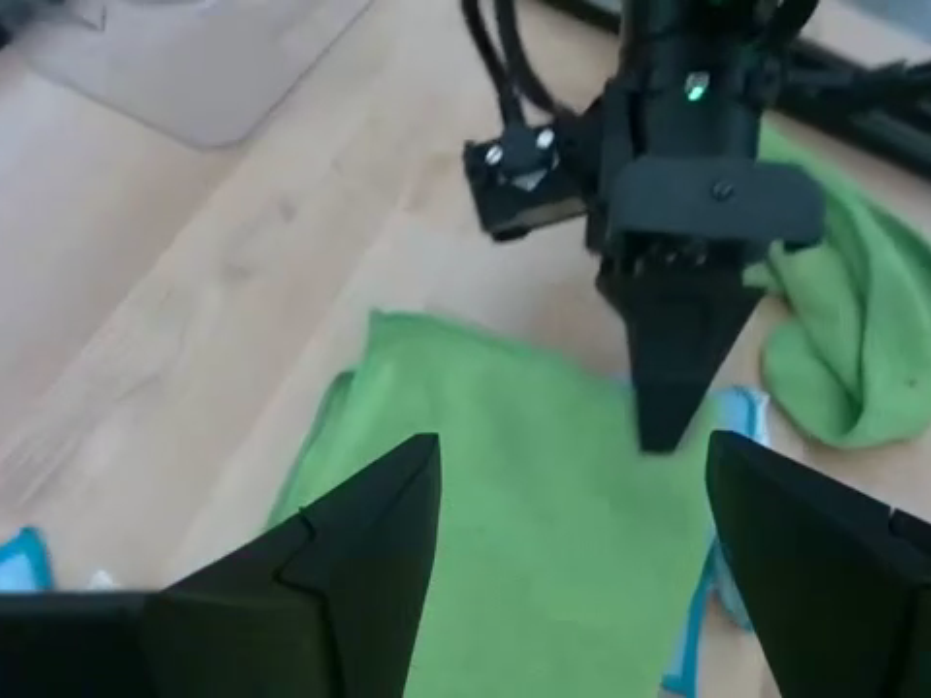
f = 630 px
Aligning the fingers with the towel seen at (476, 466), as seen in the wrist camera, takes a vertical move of 9.0 centimetres down.
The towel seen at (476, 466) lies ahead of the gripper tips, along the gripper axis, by 15.5 centimetres.
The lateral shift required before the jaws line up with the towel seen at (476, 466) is 3.1 centimetres left.
